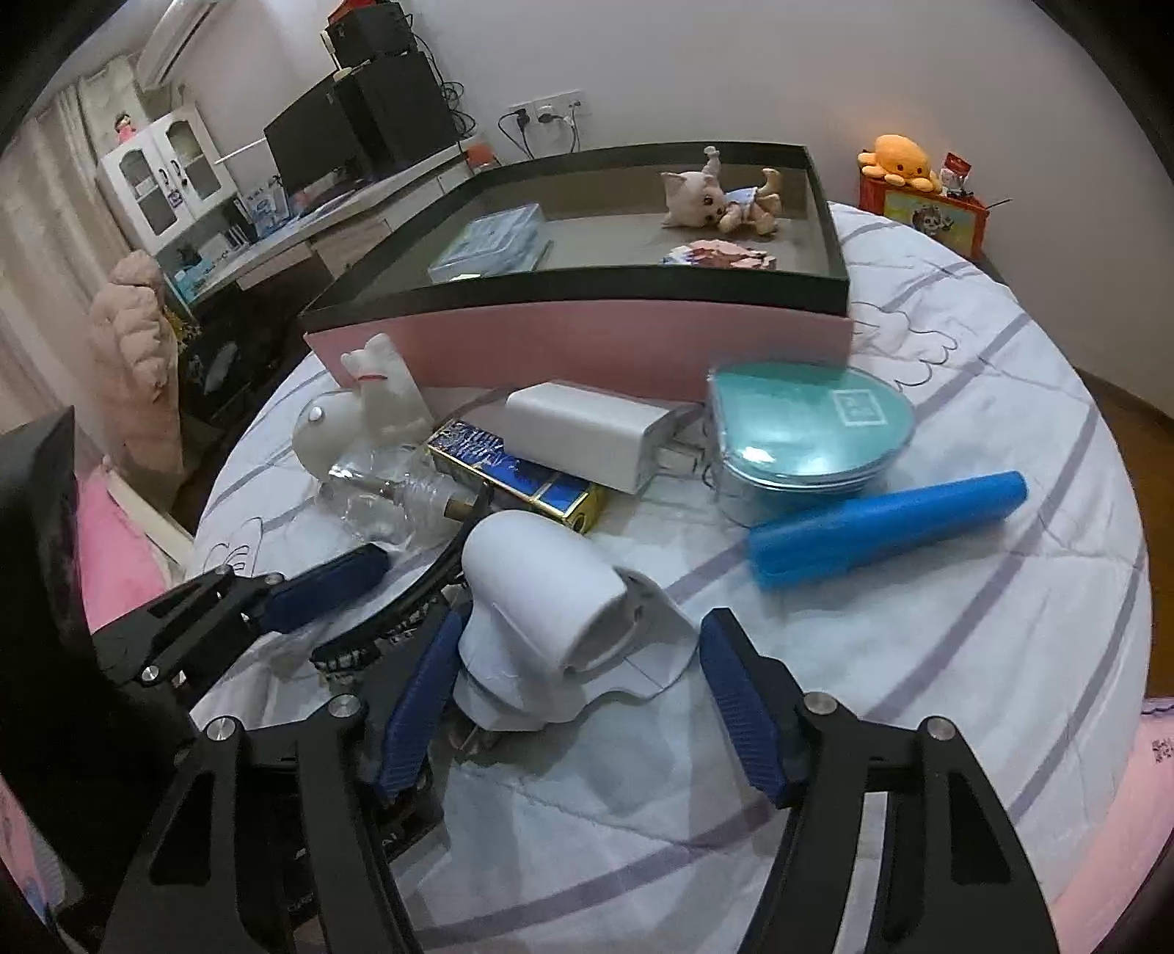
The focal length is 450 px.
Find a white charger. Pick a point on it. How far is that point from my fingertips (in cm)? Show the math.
Where the fingertips would meet: pixel (581, 628), depth ≈ 12.9 cm
White charger: pixel (605, 439), depth ≈ 13.7 cm
Ahead = object depth - fingertip depth = 13.7 - 12.9 = 0.8 cm
Right of the fingertips ≈ 0.8 cm
Down from the fingertips ≈ -5.6 cm
Distance = √(ahead² + right² + down²) = √(0.8² + 0.8² + (-5.6)²) = 5.7 cm
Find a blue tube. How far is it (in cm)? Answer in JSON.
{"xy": [858, 531], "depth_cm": 10.5}
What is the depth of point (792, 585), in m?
0.12
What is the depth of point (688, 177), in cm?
22.9
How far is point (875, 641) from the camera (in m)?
0.10
